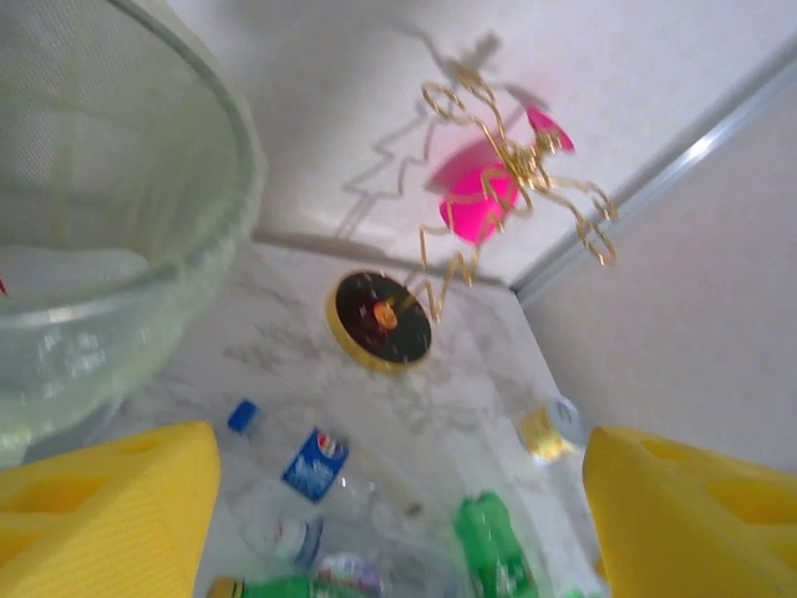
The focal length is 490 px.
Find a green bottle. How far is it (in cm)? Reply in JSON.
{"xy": [499, 569], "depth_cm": 48.8}
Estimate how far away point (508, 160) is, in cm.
49.0
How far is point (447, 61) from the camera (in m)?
0.52
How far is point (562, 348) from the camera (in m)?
0.89
